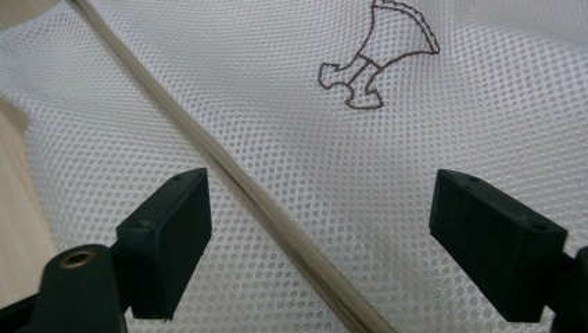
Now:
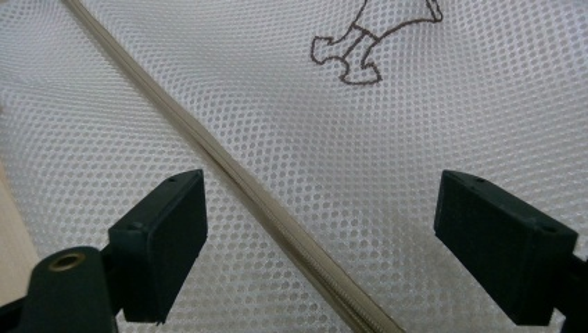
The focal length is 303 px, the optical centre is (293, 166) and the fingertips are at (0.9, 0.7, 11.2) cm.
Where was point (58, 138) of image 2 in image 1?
[84, 150]
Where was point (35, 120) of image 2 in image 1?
[63, 133]
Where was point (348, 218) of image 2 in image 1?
[353, 233]
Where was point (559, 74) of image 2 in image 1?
[543, 106]
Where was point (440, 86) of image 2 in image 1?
[437, 113]
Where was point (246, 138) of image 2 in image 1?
[259, 156]
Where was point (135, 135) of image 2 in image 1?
[155, 150]
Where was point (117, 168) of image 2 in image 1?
[138, 181]
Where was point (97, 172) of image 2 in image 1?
[120, 184]
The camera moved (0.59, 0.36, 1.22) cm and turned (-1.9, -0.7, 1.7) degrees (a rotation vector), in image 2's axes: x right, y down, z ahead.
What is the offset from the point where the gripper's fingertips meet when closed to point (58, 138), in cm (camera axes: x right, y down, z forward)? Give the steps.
Match in image 1: (84, 150)
Lens distortion: small
With the camera's turn undone = (84, 150) rotated by (1.9, 0.7, -1.7) degrees = (88, 146)
Disparity in x = 88 - 58 = 30 px
Pixels from centre = 88 - 293 = -205 px
Depth = (focal length * move right - pixels from centre * move ahead) / disparity = (303 * 0.59 - (-205) * 1.22) / 30 = (178.77 - (-250.1)) / 30 = 428.87 / 30 = 14.3 cm
Right of the camera = (x - centre x) * depth / focal length = (58 - 293) * 14.3 / 303 = -11.1 cm
Down from the camera = (y - centre y) * depth / focal length = (138 - 166) * 14.3 / 303 = -1.3 cm
From the fingertips = (right, down, depth) - fingertips = (-11.1, -1.3, 14.3) - (0.9, 0.7, 11.2) = (-12.0, -2.0, 3.1) cm
Would the fingertips close on that exact spot? no
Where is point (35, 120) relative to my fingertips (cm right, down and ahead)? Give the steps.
Match in image 1: (63, 133)
Lens distortion: small
With the camera's turn undone = (63, 133) rotated by (1.9, 0.7, -1.7) degrees = (67, 130)
Disparity in x = 67 - 35 = 32 px
Pixels from centre = 67 - 293 = -226 px
Depth = (focal length * move right - pixels from centre * move ahead) / disparity = (303 * 0.59 - (-226) * 1.22) / 32 = (178.77 - (-275.72)) / 32 = 454.49 / 32 = 14.2 cm
Right of the camera: about -12.3 cm
Down from the camera: about -2.2 cm
From the fingertips = (right, down, depth) - fingertips = (-12.3, -2.2, 14.2) - (0.9, 0.7, 11.2) = (-13.2, -2.9, 3.0) cm
Would the fingertips close on that exact spot? no
